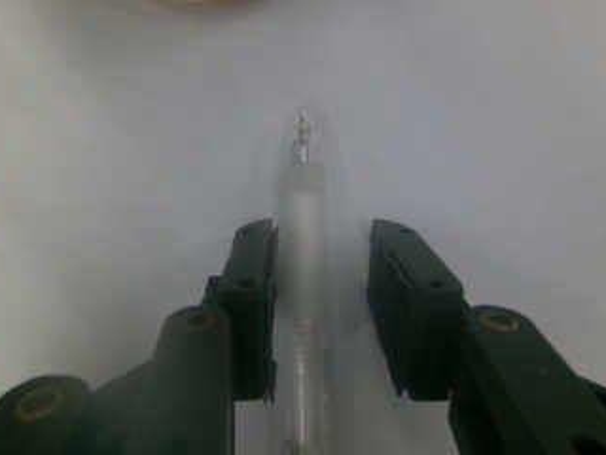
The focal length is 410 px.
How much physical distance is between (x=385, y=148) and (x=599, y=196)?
0.058 metres

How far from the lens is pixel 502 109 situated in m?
0.114

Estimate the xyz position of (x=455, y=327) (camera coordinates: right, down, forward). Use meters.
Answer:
(0.025, 0.017, 0.070)

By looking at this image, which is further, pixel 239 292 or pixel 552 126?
pixel 552 126

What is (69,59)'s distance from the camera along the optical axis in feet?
0.373

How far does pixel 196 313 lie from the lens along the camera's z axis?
0.068 meters

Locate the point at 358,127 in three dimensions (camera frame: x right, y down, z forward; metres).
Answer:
(0.015, -0.027, 0.113)

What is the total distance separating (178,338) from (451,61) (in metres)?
0.102

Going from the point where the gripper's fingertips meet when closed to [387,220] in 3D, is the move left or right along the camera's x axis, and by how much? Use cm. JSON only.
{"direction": "right", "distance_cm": 1.8}

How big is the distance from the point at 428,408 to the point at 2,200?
0.128m

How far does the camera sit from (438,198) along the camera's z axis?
0.368 ft

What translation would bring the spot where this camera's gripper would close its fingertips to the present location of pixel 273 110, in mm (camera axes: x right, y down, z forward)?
(-12, -39, 1)

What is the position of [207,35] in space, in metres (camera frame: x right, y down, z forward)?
(-0.027, -0.054, 0.115)

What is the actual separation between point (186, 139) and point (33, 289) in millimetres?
59

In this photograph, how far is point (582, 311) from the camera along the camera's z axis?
11.1 cm

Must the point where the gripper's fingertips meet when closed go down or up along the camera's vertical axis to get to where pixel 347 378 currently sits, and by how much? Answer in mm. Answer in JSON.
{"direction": "down", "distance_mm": 33}

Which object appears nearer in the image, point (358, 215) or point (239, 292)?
point (239, 292)

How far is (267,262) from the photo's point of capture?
3.17 inches

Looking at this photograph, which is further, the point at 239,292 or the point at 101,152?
the point at 101,152

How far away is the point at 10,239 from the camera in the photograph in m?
0.110

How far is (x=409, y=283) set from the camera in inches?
2.86

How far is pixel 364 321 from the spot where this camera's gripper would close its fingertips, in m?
0.022

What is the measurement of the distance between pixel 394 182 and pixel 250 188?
0.128ft

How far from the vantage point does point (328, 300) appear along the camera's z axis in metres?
0.109

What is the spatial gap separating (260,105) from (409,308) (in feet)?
0.229
